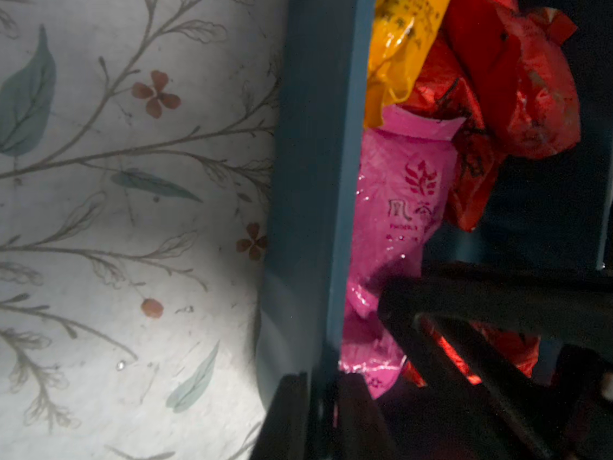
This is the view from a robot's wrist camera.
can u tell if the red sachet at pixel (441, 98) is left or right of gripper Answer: Right.
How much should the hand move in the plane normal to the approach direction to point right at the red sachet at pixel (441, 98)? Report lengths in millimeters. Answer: Right by 49 millimeters and up by 52 millimeters.
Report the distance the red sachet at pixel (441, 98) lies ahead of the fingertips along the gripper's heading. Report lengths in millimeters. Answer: 78 millimeters.
